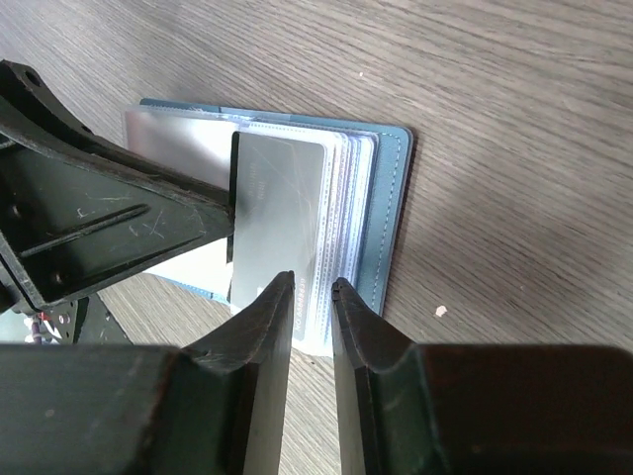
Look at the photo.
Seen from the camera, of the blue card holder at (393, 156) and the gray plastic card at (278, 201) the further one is the gray plastic card.
